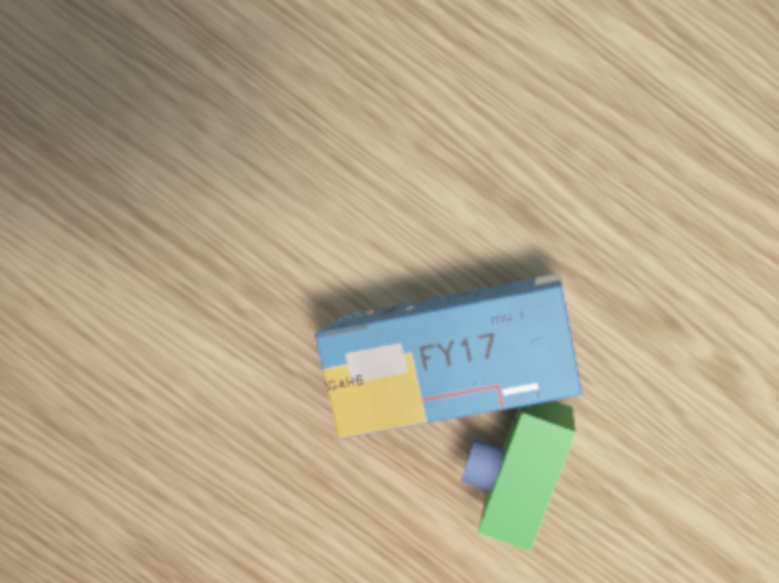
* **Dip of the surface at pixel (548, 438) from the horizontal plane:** 1 deg
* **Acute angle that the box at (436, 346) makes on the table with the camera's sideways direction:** 12 deg
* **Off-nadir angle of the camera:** 11 deg
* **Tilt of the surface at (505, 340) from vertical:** 90 deg
